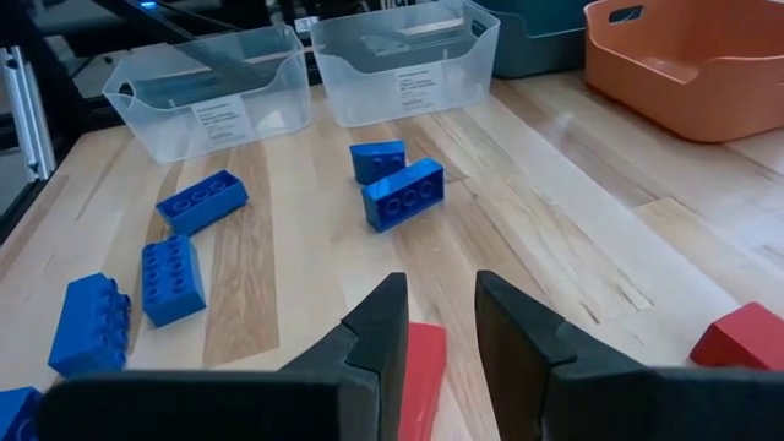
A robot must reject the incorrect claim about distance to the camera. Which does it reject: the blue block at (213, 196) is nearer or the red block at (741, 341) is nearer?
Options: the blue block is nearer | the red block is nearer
the blue block is nearer
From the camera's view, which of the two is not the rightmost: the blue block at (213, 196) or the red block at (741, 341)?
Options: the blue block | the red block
the blue block
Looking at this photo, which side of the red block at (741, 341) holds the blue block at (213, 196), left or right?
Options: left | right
left
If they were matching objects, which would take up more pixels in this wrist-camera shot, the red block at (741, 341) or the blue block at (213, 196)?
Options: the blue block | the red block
the red block
